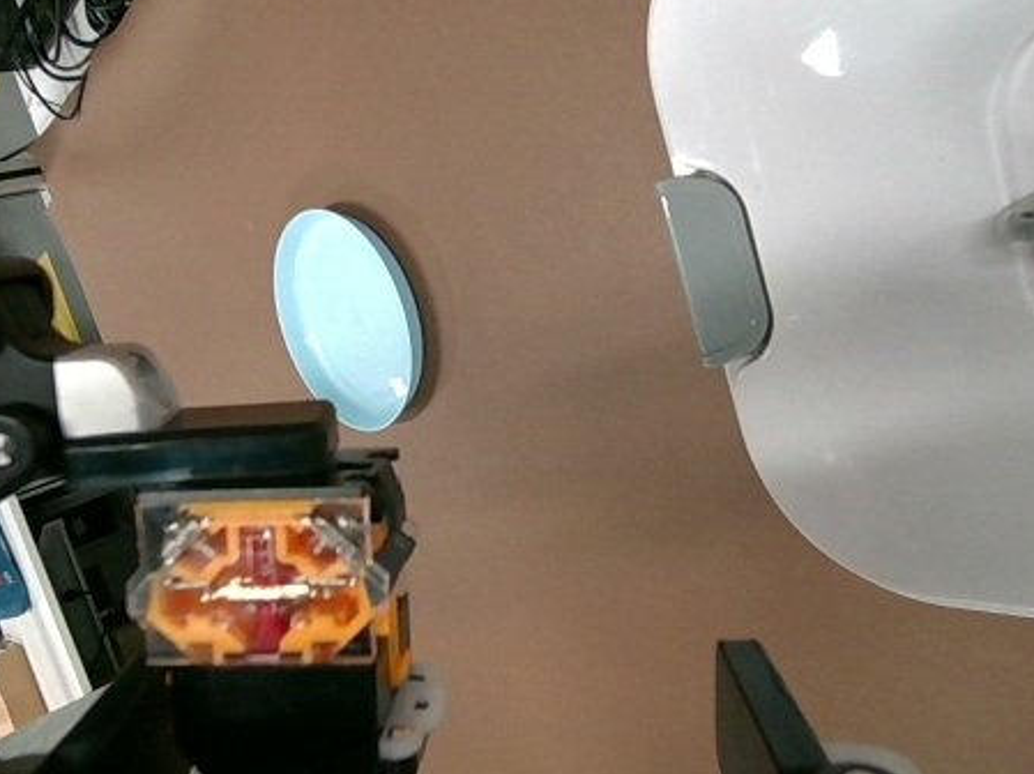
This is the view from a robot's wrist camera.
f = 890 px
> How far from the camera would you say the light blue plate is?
The light blue plate lies at roughly 0.734 meters from the camera.
